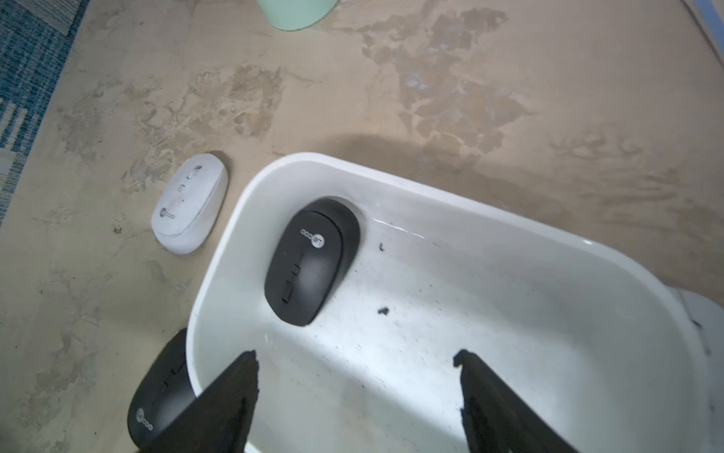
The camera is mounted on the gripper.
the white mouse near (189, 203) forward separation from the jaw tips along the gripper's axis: 16.4 centimetres.
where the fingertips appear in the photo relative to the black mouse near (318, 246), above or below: Below.
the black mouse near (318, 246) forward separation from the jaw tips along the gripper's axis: 10.4 centimetres.
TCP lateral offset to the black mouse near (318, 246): 3.2 centimetres to the left.
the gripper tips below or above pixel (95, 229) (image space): Below.
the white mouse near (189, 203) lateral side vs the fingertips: Left.
